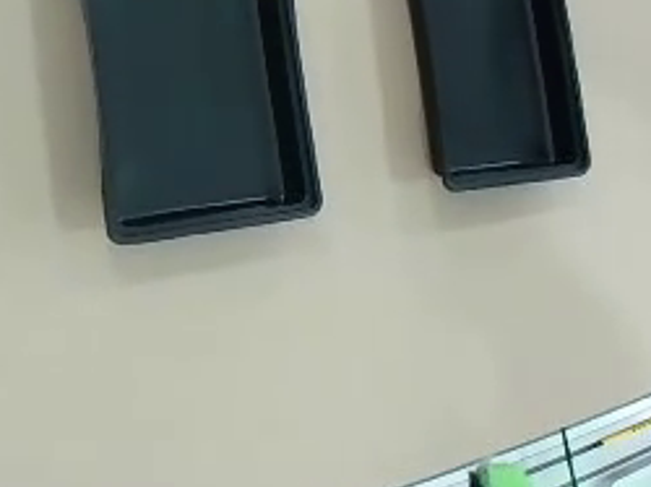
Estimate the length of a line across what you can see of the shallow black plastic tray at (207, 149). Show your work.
Actual size: about 12.6 cm
Opposite edges: (97, 85), (297, 62)
Size in the image = sqrt((297 - 97)^2 + (85 - 62)^2) = 201 px
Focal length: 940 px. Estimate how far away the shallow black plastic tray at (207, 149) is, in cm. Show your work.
Distance from the camera = focal length * actual size / size in the image = 940 * 12.6 / 201 = 58.9 cm
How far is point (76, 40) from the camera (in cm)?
56.1
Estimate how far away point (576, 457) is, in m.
0.85
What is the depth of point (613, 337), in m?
0.71
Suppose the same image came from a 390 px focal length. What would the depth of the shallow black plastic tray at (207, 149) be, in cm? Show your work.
Distance from the camera = focal length * actual size / size in the image = 390 * 12.6 / 201 = 24.4 cm
